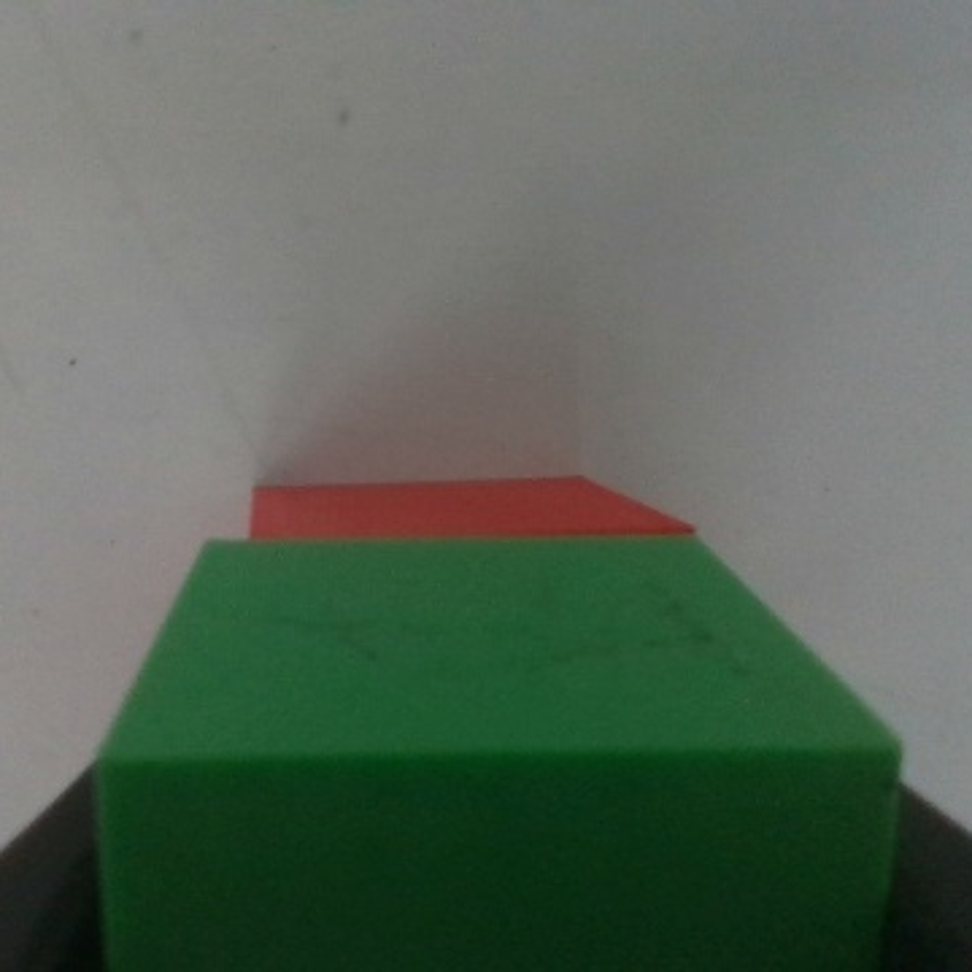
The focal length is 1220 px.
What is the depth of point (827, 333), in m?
0.182
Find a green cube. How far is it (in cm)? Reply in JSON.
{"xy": [500, 757], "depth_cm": 8.3}
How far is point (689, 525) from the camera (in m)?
0.182
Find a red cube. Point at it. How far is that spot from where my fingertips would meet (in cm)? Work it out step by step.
Where the fingertips would meet: pixel (475, 785), depth ≈ 11.9 cm
Red cube: pixel (465, 508), depth ≈ 17.1 cm
Forward = object depth - fingertip depth = 17.1 - 11.9 = 5.2 cm
Right of the fingertips ≈ 0.0 cm
Down from the fingertips ≈ -2.6 cm
Total distance = sqrt(forward^2 + right^2 + down^2) = sqrt(5.2^2 + 0.0^2 + (-2.6)^2) = 5.8 cm
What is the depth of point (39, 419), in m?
0.171
